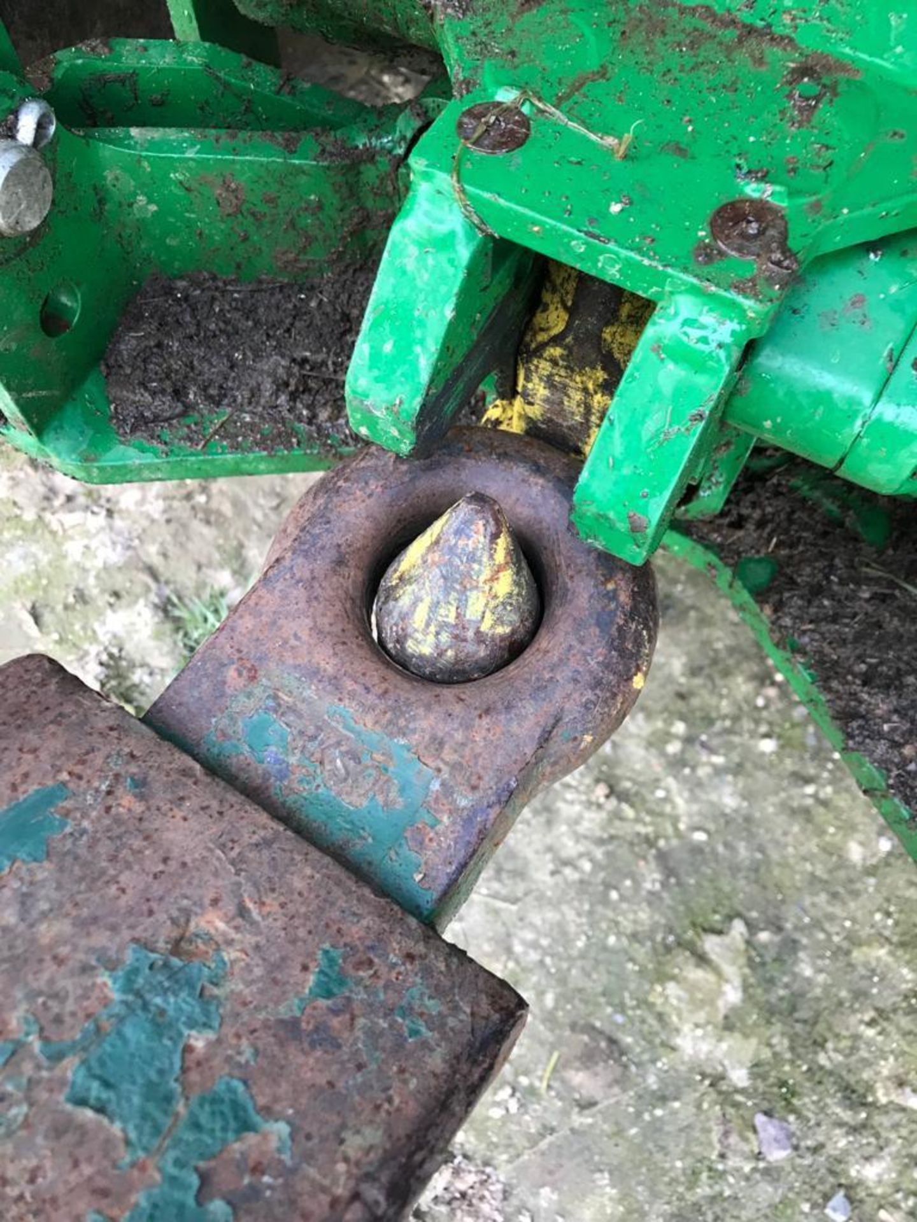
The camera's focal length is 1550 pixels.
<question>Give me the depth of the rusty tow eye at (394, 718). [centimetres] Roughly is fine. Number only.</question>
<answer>44</answer>
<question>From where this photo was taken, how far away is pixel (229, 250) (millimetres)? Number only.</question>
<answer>601</answer>
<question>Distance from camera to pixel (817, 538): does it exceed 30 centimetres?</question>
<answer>yes</answer>
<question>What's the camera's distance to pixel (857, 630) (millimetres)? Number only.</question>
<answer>614</answer>
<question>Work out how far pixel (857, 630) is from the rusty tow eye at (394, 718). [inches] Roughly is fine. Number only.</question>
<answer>10</answer>
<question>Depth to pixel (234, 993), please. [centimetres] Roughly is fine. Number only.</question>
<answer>39</answer>
